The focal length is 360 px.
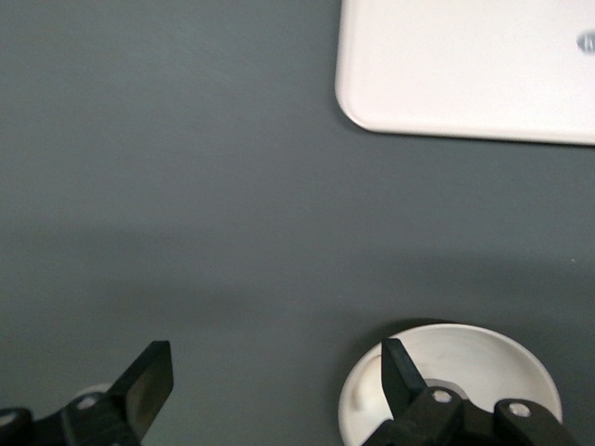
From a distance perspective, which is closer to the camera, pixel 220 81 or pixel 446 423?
pixel 446 423

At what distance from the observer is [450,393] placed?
0.105 metres

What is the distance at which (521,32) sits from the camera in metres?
0.291

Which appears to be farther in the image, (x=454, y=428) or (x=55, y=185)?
(x=55, y=185)

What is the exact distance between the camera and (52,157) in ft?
1.222

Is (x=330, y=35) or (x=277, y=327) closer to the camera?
(x=330, y=35)

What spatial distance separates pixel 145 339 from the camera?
39.9cm

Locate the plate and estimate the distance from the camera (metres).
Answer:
[474,373], 0.351 metres

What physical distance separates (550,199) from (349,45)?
0.731ft

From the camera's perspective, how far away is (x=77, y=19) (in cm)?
34.1

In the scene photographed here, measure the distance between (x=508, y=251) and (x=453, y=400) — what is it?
271mm

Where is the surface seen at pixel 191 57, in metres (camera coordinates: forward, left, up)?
(0.333, 0.102, 0.158)

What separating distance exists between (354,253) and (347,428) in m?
0.177

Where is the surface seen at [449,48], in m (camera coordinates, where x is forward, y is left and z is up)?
(0.300, -0.125, 0.150)

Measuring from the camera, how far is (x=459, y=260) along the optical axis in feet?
1.103

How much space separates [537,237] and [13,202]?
1.746 feet

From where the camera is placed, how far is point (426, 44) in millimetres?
302

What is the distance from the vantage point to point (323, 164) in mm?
336
